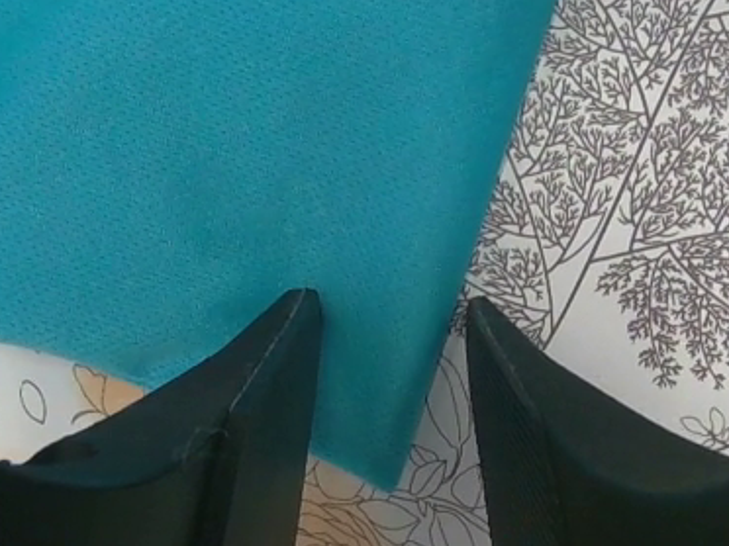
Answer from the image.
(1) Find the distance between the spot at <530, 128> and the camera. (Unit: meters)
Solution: 0.149 metres.
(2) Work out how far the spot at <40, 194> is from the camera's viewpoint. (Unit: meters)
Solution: 0.156 metres.
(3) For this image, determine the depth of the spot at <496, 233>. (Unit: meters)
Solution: 0.151 metres.
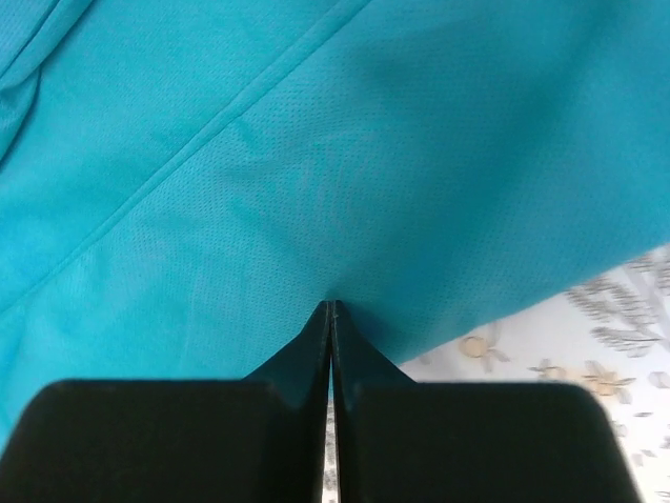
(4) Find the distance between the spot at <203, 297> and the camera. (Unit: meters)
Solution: 0.163 metres.
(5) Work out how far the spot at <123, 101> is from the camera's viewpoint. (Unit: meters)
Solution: 0.144 metres.
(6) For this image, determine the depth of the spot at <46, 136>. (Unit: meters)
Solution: 0.156 metres.
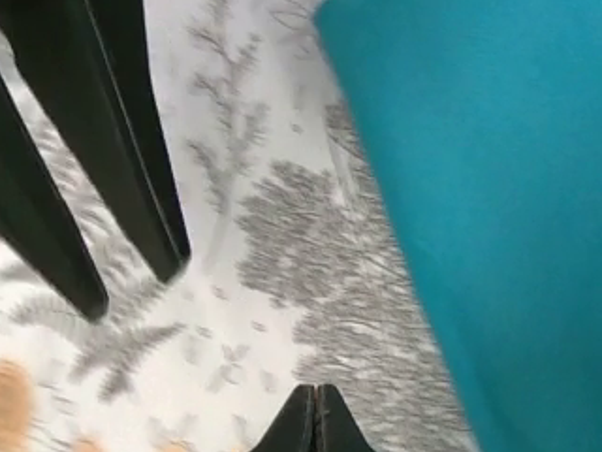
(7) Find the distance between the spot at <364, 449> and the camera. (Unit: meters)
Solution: 0.105 metres.
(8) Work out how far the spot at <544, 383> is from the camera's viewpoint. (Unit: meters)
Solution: 0.198 metres.
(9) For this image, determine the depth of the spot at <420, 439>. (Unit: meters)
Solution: 0.221 metres.
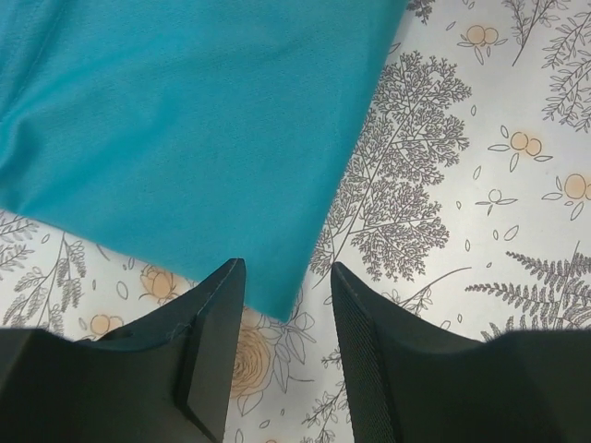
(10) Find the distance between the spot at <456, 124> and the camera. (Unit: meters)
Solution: 0.188 metres.
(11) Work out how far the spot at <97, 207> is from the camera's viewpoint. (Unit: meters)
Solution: 0.182 metres.
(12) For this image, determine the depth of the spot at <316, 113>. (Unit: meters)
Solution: 0.181 metres.
